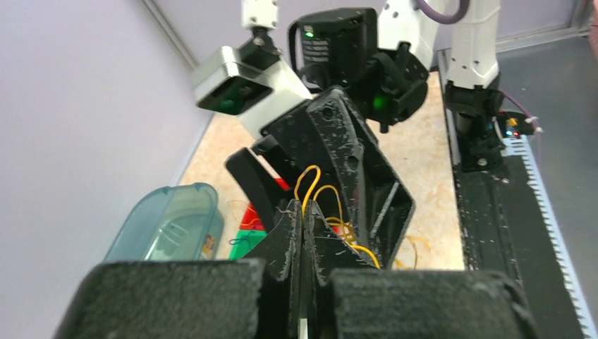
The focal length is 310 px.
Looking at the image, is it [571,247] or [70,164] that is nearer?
[571,247]

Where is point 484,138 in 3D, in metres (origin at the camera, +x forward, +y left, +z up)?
(0.574, -0.343, 0.058)

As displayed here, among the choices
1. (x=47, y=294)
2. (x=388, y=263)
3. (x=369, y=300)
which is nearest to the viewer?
(x=369, y=300)

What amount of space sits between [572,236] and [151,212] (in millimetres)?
832

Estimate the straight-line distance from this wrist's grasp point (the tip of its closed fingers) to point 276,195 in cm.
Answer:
7.9

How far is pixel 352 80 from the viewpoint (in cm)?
25.8

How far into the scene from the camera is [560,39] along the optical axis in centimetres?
69.0

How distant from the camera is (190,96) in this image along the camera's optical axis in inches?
38.74

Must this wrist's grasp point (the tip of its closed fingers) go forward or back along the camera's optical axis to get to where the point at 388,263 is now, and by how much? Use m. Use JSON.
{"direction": "forward", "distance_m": 0.036}

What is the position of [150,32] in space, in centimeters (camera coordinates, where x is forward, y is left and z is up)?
(85.1, 43.2, 38.7)

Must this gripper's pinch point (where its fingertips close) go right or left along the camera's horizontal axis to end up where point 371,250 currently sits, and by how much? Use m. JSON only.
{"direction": "right", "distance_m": 0.039}

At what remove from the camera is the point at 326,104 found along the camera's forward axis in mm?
184

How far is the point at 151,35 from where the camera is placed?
854 millimetres

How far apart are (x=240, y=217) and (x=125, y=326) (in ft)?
2.276

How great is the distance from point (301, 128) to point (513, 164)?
50.6 cm

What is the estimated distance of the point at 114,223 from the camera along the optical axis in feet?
2.346

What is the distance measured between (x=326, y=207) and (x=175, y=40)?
0.894 m

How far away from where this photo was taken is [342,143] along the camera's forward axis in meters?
0.185

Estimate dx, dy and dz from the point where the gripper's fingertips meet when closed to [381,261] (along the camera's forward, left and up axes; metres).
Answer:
(0.033, -0.047, -0.036)

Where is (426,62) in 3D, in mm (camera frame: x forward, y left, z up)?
(324, -132, 114)

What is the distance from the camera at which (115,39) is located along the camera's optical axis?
752 millimetres

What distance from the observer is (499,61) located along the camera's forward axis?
28.19 inches

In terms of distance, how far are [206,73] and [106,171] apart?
0.653 meters

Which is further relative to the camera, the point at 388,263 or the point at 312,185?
the point at 312,185

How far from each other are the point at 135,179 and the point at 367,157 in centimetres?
74.2

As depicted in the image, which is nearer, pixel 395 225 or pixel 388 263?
pixel 388 263

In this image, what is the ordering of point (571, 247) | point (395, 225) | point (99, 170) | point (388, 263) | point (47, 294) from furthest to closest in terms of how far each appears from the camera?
point (99, 170), point (47, 294), point (571, 247), point (395, 225), point (388, 263)
